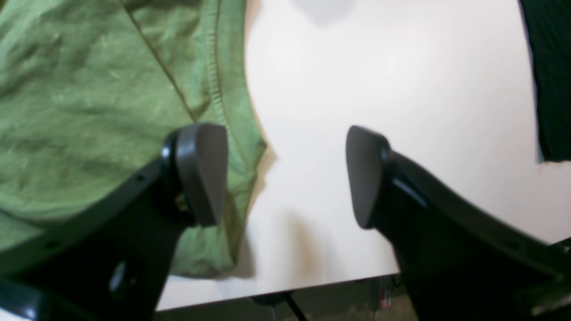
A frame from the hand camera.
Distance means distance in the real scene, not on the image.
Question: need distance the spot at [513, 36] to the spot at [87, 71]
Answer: Around 457 millimeters

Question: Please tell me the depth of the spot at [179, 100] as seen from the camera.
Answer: Around 166 millimeters

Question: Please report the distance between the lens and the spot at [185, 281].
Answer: Around 163 millimeters

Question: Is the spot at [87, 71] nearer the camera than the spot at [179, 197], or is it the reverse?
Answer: The spot at [179, 197]

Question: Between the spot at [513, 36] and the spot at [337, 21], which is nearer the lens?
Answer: The spot at [337, 21]

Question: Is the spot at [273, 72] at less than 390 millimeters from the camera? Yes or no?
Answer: Yes

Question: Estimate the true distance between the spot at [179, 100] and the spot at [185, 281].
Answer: Around 122 millimeters

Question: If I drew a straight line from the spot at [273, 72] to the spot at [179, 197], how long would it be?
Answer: Around 138 millimeters

